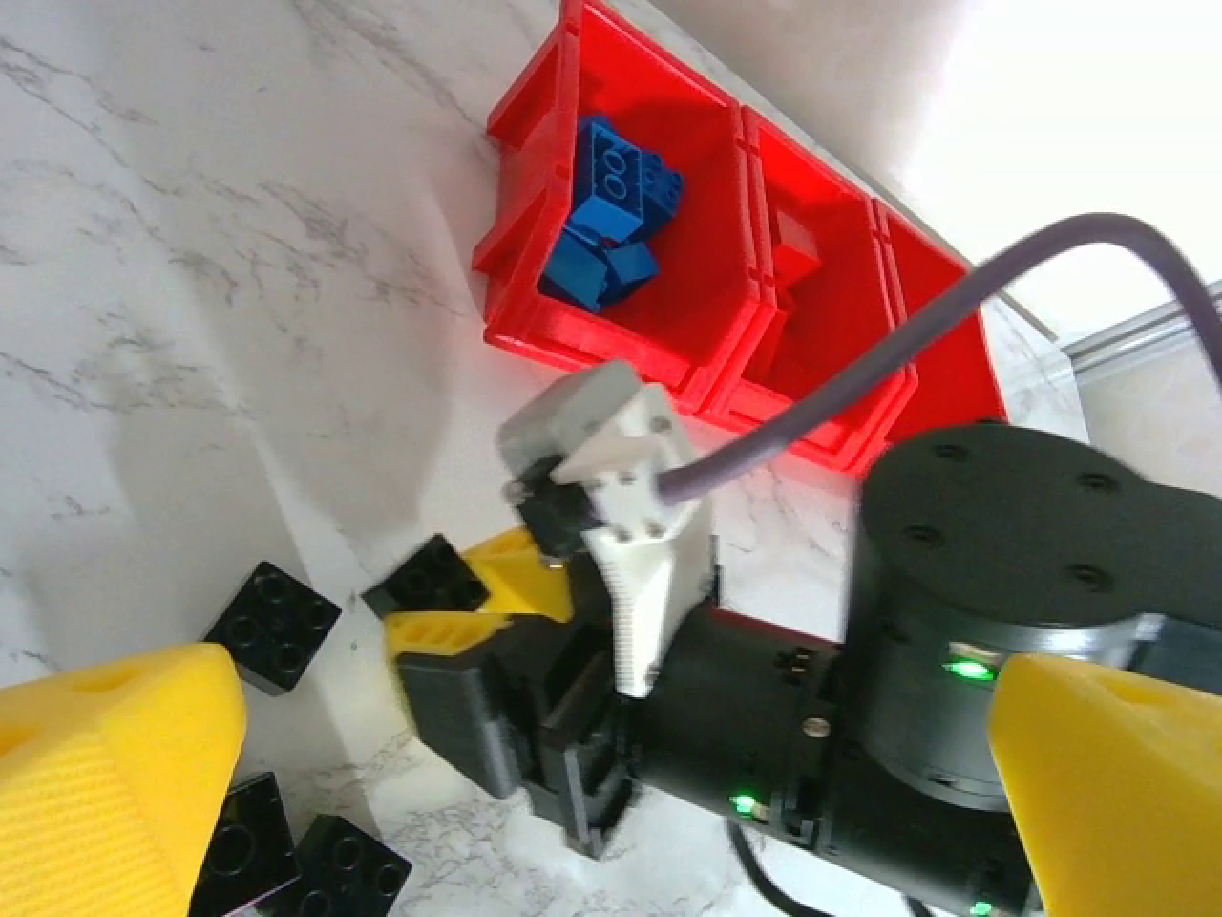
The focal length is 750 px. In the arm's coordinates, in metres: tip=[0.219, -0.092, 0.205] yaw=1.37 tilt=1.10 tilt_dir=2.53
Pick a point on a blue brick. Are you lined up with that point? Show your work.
Blue brick: pixel (608, 195)
Going straight down, the gripper lands at: (235, 752)
Error right in the picture: about 0.102 m
Error up in the picture: about 0.252 m
Picture right, in the arm's axes = (cos(yaw), sin(yaw)) = (cos(1.37), sin(1.37)) = (0.199, 0.980)
Picture up, in the arm's axes = (-sin(yaw), cos(yaw)) = (-0.980, 0.199)
Move = error right * picture right + error up * picture up = 0.102 * (0.199, 0.980) + 0.252 * (-0.980, 0.199) = (-0.227, 0.150) m
Target = tip + move = (0.219, -0.092) + (-0.227, 0.150) = (-0.008, 0.058) m
Length of the move = sqrt((-0.227)^2 + 0.150^2) = 0.272 m
Lined up (within 0.02 m)? 0.272 >= 0.02, so no
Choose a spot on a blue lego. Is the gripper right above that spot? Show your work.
Blue lego: pixel (631, 262)
Going straight down, the gripper lands at: (235, 752)
Error right in the picture: about 0.133 m
Error up in the picture: about 0.241 m
Picture right, in the arm's axes = (cos(yaw), sin(yaw)) = (cos(1.37), sin(1.37)) = (0.199, 0.980)
Picture up, in the arm's axes = (-sin(yaw), cos(yaw)) = (-0.980, 0.199)
Move = error right * picture right + error up * picture up = 0.133 * (0.199, 0.980) + 0.241 * (-0.980, 0.199) = (-0.210, 0.178) m
Target = tip + move = (0.219, -0.092) + (-0.210, 0.178) = (0.009, 0.086) m
Length of the move = sqrt((-0.210)^2 + 0.178^2) = 0.275 m
Lined up (within 0.02 m)? 0.275 >= 0.02, so no
